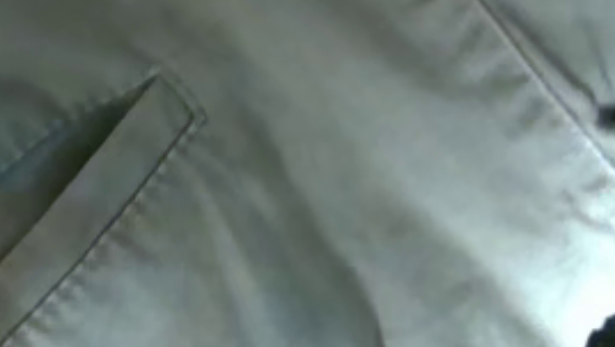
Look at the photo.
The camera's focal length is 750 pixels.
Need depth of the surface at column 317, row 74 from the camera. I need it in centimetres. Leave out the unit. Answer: 15.9
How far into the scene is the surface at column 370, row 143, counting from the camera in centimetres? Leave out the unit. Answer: 17.0
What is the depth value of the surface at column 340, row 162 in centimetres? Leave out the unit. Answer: 17.0
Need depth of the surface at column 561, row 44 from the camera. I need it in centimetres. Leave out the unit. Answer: 17.3
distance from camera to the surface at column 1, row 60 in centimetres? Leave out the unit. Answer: 13.7
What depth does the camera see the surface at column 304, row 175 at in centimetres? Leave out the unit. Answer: 16.9
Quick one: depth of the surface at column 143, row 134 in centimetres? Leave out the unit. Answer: 15.4
